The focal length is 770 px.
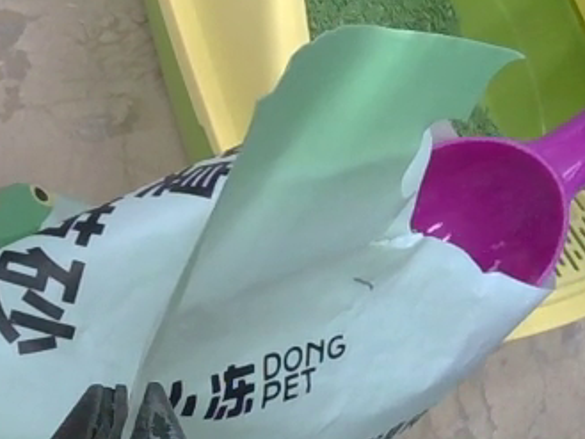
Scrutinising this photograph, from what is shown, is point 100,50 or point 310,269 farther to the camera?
point 100,50

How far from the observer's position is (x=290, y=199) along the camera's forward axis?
15.2 cm

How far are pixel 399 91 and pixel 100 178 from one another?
0.919 feet

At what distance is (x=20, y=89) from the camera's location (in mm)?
408

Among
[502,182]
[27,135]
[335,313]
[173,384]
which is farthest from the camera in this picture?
[27,135]

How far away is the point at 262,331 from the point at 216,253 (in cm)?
3.4

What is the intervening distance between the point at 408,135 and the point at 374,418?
80mm

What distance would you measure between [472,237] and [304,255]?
0.421ft

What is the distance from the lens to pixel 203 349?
0.159m

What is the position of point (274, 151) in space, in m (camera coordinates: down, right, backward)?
(-0.012, -0.004, -0.144)

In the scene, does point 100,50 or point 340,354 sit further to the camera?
point 100,50

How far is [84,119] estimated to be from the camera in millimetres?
421

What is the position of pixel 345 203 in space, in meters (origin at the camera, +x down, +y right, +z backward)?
(-0.003, 0.011, -0.166)

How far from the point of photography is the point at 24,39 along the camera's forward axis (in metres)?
0.422

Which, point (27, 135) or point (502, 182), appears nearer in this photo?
point (502, 182)

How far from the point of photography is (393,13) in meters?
0.560

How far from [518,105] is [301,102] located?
43.8cm

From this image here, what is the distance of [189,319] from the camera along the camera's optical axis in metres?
0.150

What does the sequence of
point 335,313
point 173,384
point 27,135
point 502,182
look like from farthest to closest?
point 27,135, point 502,182, point 335,313, point 173,384

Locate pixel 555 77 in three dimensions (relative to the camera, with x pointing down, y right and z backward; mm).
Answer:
(-91, 167, -534)

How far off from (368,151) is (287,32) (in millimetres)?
190

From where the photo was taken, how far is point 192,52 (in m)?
0.366

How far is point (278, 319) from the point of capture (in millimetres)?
173
